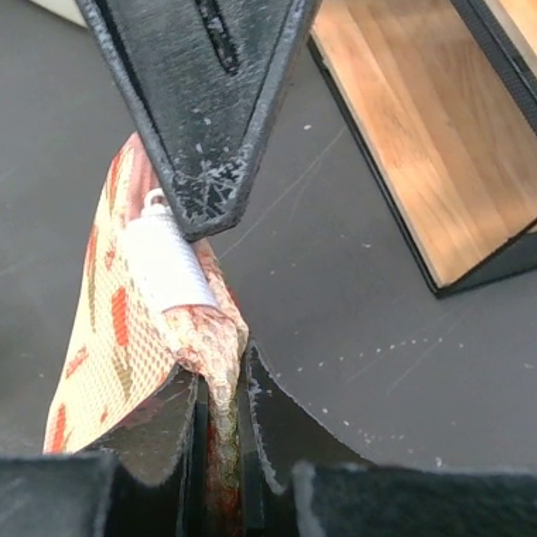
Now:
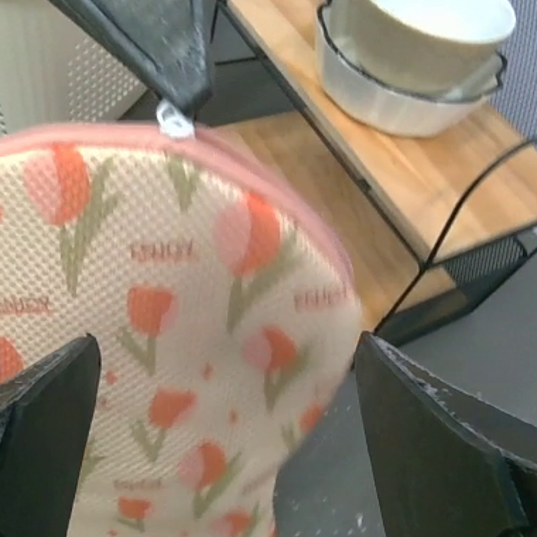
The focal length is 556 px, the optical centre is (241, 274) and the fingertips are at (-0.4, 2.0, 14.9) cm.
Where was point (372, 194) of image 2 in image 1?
[527, 78]
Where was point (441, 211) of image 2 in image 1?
out of view
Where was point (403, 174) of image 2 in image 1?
out of view
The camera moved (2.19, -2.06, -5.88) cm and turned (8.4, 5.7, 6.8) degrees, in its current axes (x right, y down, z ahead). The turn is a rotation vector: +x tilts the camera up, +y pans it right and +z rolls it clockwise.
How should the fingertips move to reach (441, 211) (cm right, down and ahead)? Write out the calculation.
In image 1: out of view, so can't triangulate
Depth: about 36.2 cm
Right of the camera = (x - centre x) * depth / focal length = (441 - 241) * 36.2 / 556 = 13.0 cm
Down from the camera = (y - centre y) * depth / focal length = (211 - 274) * 36.2 / 556 = -4.1 cm
Offset = (right, down, depth) - fingertips = (13.0, -4.1, 36.2) - (-0.4, 2.0, 14.9) = (13.4, -6.1, 21.3) cm
Would the fingertips close on that exact spot? no
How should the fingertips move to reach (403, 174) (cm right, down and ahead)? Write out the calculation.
In image 1: out of view, so can't triangulate
Depth: about 37.6 cm
Right of the camera = (x - centre x) * depth / focal length = (403 - 241) * 37.6 / 556 = 11.0 cm
Down from the camera = (y - centre y) * depth / focal length = (174 - 274) * 37.6 / 556 = -6.8 cm
Offset = (right, down, depth) - fingertips = (11.0, -6.8, 37.6) - (-0.4, 2.0, 14.9) = (11.4, -8.8, 22.7) cm
Would the fingertips close on that exact spot? no
